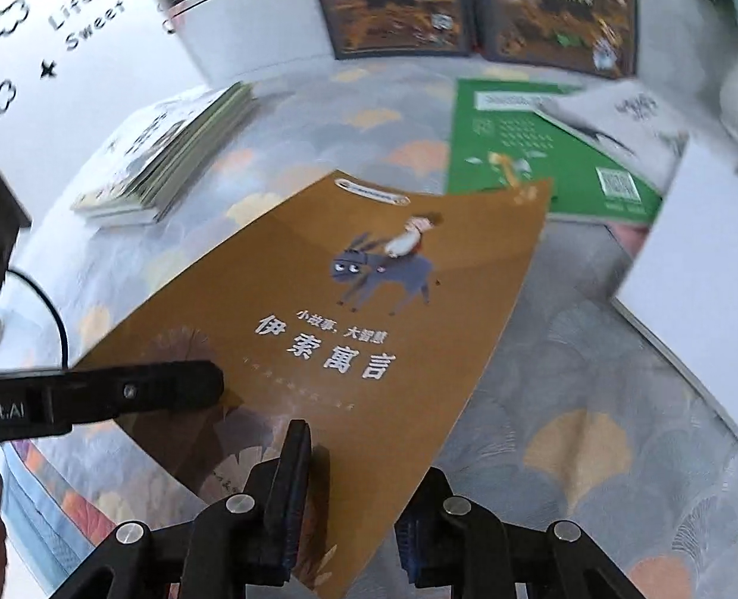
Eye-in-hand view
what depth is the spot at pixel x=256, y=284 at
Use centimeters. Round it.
16 cm
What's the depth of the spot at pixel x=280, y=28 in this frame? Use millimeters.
470 mm
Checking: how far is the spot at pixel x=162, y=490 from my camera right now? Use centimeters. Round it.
17 cm
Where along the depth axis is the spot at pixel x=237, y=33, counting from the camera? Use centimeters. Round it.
48 cm
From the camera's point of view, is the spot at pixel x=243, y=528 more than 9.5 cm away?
no
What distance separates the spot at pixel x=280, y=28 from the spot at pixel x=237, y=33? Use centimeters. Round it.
8 cm
